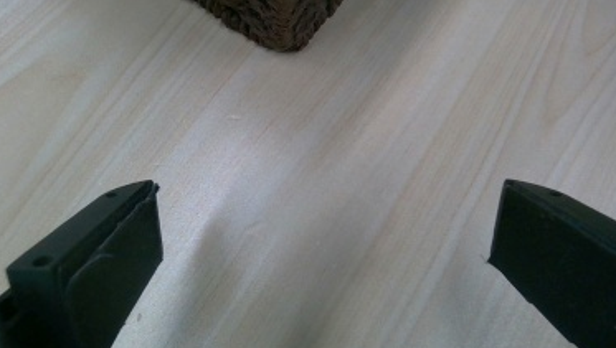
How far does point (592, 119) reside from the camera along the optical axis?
0.509 feet

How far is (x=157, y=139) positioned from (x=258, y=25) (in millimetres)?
58

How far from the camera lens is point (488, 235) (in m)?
0.140

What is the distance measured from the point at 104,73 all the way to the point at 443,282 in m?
0.154

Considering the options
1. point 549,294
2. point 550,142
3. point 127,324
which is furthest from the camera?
point 550,142

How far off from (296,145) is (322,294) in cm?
5.6

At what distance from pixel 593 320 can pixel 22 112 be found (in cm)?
18.2

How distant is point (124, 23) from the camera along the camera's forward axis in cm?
14.4

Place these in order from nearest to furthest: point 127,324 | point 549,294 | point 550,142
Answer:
1. point 549,294
2. point 127,324
3. point 550,142

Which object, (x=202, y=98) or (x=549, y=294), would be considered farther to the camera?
(x=202, y=98)

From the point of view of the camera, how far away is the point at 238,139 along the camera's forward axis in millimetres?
138

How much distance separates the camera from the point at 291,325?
0.414 feet

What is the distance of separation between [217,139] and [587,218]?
4.44 inches

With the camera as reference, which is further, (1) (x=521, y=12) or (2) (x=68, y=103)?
(1) (x=521, y=12)

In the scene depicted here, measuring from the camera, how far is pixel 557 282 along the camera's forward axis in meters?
0.076

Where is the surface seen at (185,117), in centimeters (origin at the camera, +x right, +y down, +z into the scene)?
(-4.8, -2.2, 13.8)

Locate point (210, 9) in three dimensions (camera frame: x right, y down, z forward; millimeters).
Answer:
(-41, -69, 146)

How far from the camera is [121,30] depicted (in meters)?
0.143

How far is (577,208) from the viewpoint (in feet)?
0.248

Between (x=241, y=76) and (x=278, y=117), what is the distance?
23 millimetres

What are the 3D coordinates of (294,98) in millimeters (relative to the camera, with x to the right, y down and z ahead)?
(-6, -31, 144)

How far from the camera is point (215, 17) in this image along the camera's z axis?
148 mm

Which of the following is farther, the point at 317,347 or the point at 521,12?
the point at 521,12
